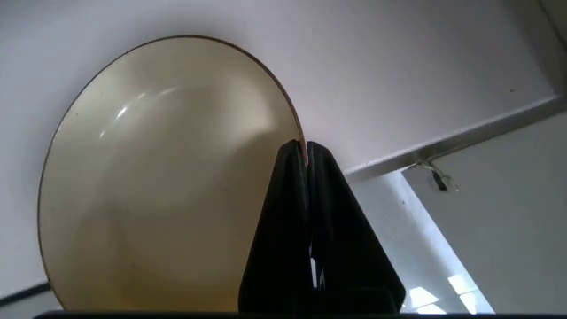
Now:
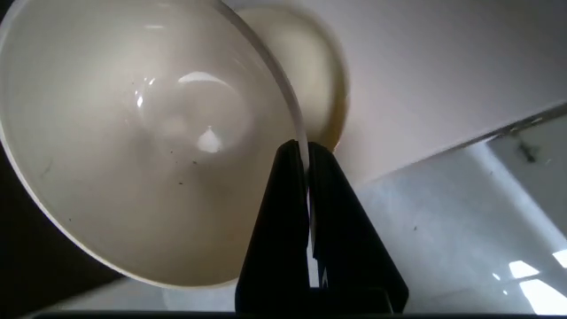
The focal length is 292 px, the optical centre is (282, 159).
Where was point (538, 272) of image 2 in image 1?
[436, 299]
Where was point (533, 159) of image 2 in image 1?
[445, 187]
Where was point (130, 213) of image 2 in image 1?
out of view
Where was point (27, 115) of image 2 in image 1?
out of view
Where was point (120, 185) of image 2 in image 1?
out of view
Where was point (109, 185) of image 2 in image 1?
out of view
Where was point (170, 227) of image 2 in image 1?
out of view
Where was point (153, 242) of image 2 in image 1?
out of view
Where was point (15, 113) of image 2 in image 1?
out of view
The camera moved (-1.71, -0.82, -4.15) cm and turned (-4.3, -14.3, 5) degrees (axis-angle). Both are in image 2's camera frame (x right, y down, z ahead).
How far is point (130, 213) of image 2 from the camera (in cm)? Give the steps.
Same point in image 1: out of view, so can't triangulate
Estimated depth ≈ 16.4 cm
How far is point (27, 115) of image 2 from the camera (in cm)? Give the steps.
Same point in image 1: out of view, so can't triangulate
Estimated depth ≈ 13.7 cm
